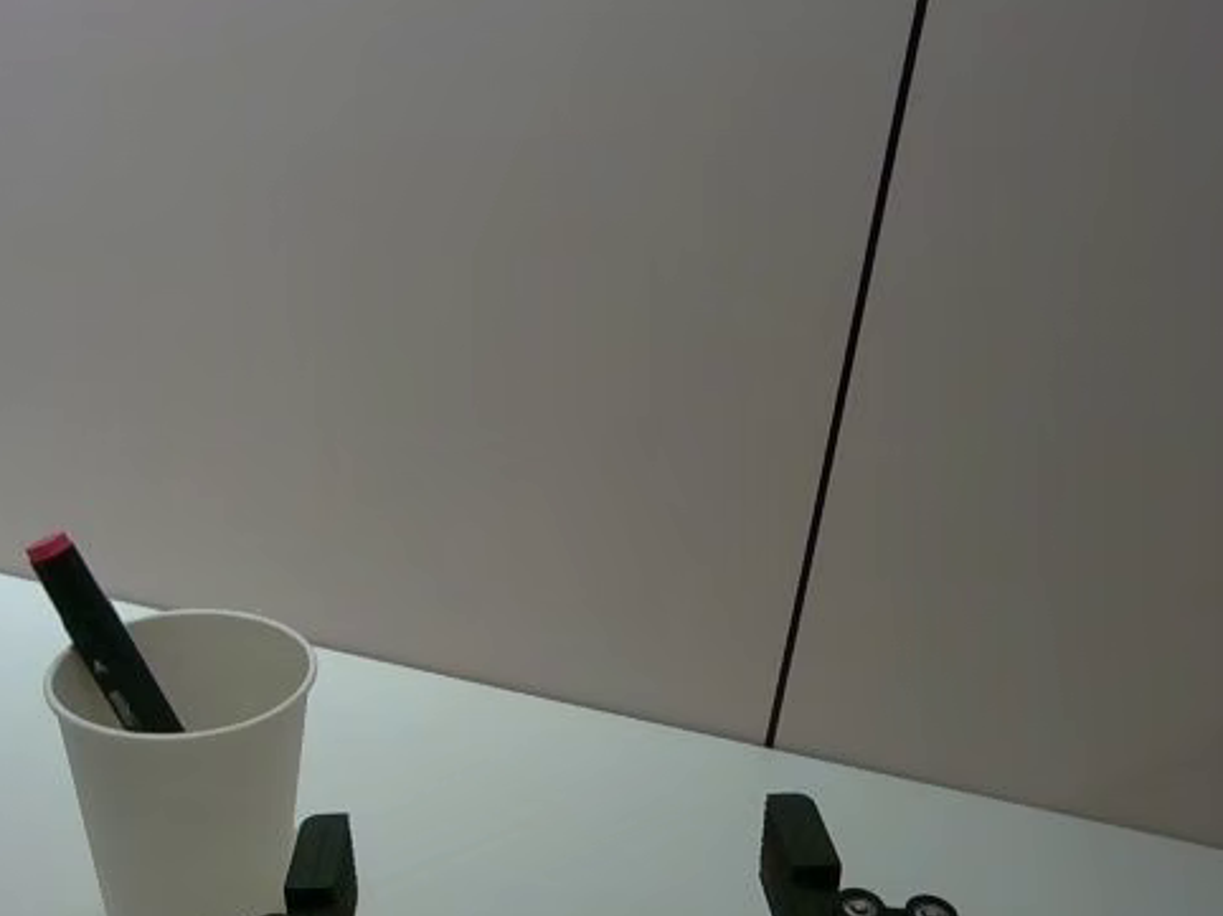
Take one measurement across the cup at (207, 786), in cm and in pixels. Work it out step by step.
True size ≈ 7.0 cm
Endpoints: (84, 821), (299, 761)
Apparent size = √((299 − 84)² + (821 − 761)²) = 223 px
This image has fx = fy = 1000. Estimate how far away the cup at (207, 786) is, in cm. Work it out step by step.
Depth = focal length × true size / apparent size = 1000 × 7.0 / 223 = 31.4 cm
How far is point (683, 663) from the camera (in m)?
0.523
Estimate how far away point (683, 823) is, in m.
0.461
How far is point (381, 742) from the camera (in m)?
0.501
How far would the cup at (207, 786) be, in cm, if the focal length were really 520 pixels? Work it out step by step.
Depth = focal length × true size / apparent size = 520 × 7.0 / 223 = 16.3 cm
